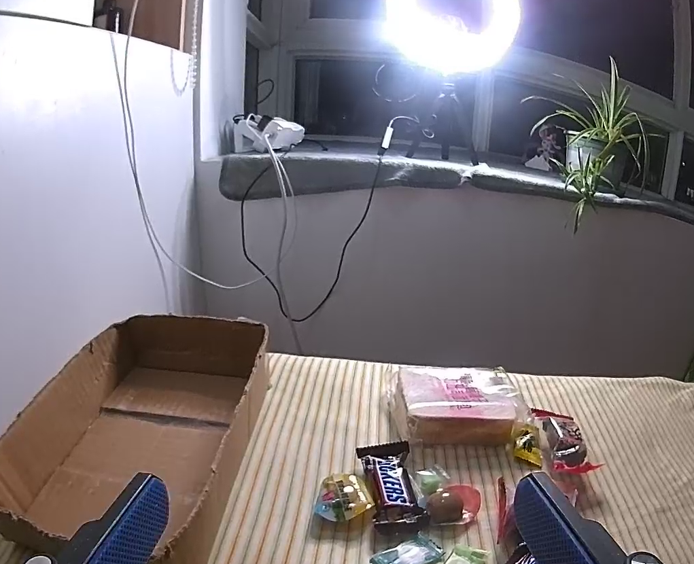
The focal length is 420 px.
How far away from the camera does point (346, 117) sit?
1.427m

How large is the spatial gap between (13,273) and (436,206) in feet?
2.057

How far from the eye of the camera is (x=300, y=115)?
4.623 feet

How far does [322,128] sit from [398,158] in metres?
0.817

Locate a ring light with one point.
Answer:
(451,6)

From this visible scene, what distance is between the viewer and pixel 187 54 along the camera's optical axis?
599 millimetres

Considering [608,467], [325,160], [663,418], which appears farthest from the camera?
[325,160]

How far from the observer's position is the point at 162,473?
273 mm

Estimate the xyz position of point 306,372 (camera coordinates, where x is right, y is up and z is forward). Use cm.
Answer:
(-4.1, -9.2, 42.4)

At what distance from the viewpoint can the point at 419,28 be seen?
0.700 metres

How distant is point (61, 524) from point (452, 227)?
695 mm

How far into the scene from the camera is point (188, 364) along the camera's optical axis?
0.404m

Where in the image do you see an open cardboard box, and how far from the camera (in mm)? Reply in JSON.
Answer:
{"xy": [125, 441], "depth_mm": 302}

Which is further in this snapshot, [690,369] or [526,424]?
[690,369]

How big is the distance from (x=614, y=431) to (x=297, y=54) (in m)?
1.405

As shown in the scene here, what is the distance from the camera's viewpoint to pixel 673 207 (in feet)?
2.305

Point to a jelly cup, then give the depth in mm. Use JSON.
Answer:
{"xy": [346, 499], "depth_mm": 255}

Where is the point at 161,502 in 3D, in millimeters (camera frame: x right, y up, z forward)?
(-48, -55, 88)

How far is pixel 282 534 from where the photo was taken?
0.785ft

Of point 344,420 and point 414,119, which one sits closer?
point 344,420
